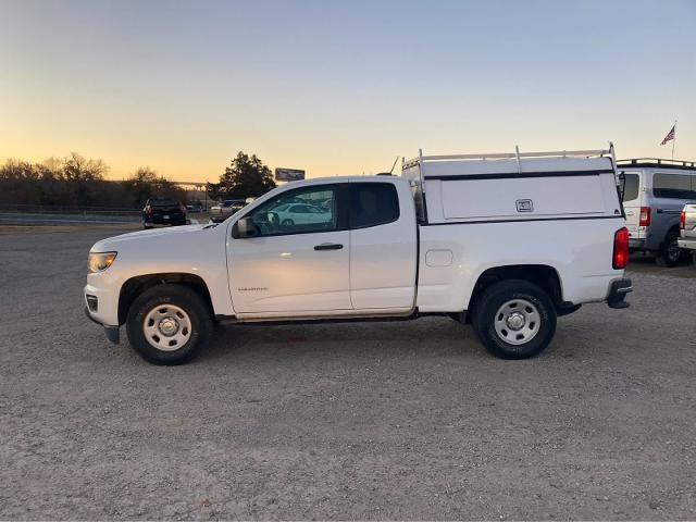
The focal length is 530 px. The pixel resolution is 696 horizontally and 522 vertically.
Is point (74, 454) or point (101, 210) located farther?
point (101, 210)

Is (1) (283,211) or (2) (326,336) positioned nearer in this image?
(1) (283,211)

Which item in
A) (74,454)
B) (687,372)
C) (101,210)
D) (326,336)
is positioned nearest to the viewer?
(74,454)

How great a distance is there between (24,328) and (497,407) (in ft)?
20.0

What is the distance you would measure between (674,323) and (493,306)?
10.7 feet

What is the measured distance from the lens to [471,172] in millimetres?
5602

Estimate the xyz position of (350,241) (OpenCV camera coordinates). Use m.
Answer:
(0.03, -0.20, 5.44)

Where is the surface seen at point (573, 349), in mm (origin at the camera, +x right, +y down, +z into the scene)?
(2529, 993, 5945)

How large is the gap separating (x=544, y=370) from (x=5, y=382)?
513cm

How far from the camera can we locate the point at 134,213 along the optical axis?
49.8m

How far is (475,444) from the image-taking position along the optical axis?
3662 millimetres

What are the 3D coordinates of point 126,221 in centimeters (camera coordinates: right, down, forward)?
(-1719, -308, 4122)

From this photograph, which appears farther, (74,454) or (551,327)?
(551,327)

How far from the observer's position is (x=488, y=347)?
554 cm

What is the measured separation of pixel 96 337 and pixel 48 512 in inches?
157

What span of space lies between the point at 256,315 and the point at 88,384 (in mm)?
1663

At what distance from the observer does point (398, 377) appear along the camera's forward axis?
5008 millimetres

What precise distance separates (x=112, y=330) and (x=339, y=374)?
2.42 meters

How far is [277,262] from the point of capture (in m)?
5.39

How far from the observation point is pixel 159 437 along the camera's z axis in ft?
12.5

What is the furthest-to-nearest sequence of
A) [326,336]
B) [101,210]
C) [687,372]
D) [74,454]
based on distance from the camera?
[101,210], [326,336], [687,372], [74,454]

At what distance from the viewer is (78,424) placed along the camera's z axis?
13.2ft

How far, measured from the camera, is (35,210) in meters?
48.2
